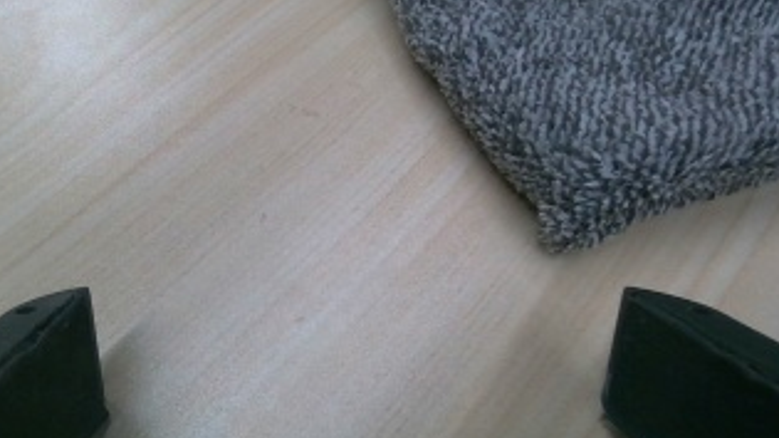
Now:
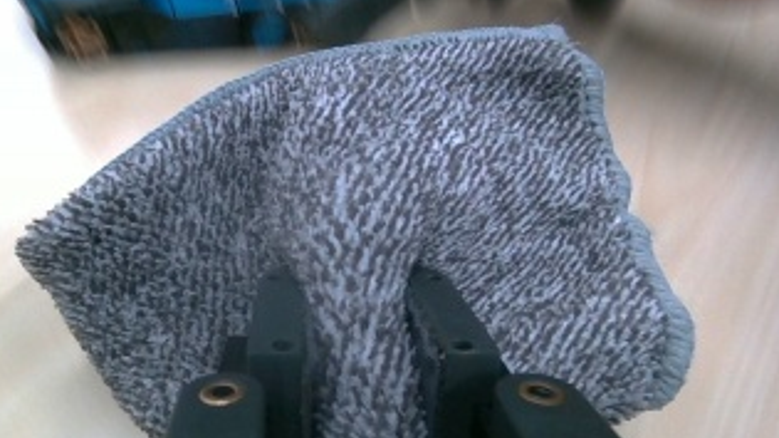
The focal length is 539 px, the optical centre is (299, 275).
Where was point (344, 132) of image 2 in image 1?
out of view
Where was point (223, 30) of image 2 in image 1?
out of view
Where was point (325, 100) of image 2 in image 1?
out of view
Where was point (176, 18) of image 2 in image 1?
out of view
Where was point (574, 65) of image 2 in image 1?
out of view
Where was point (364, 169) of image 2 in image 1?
out of view
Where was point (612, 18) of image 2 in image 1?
out of view
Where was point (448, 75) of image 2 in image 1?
out of view
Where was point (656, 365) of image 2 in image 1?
out of view
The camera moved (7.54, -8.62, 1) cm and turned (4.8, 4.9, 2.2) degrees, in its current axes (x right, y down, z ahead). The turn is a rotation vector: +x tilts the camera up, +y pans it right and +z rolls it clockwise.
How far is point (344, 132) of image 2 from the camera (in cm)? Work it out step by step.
Same point in image 1: out of view, so can't triangulate
Depth by eye ~ 10.0 cm
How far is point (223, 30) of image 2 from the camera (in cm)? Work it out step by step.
Same point in image 1: out of view, so can't triangulate
Depth by eye ~ 21.5 cm
